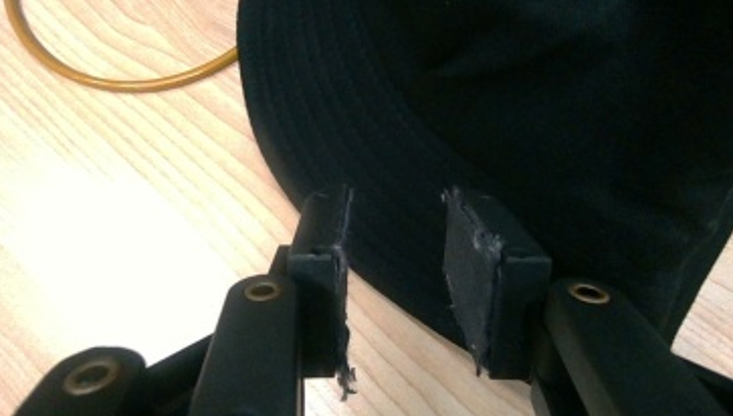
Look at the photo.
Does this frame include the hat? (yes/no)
Yes.
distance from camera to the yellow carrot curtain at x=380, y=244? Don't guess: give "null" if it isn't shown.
null
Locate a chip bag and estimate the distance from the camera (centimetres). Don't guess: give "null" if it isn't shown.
null
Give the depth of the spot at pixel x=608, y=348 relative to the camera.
6.0 cm.
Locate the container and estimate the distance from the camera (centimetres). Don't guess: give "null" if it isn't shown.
null
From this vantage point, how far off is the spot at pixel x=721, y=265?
19.1 cm.
